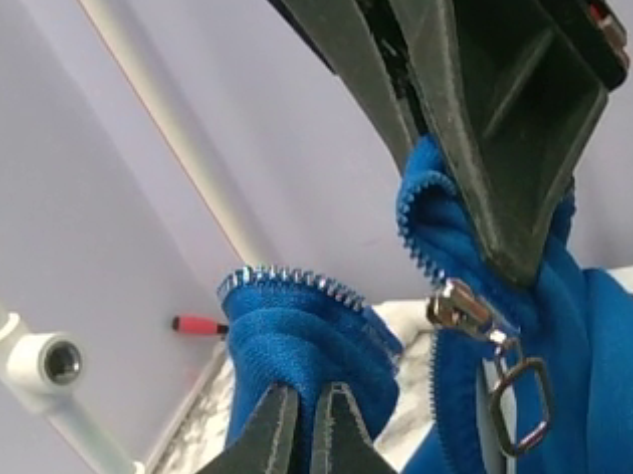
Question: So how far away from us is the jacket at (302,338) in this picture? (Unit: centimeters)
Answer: The jacket at (302,338) sits about 14.8 cm away.

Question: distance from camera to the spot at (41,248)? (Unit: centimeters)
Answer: It's about 84.8 cm away.

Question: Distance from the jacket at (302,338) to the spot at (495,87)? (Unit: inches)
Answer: About 3.7 in, straight-line.

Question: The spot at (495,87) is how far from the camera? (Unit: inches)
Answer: Around 8.1 in.

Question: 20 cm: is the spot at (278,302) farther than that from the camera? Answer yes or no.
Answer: no

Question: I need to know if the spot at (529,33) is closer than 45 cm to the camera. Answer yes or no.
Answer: yes

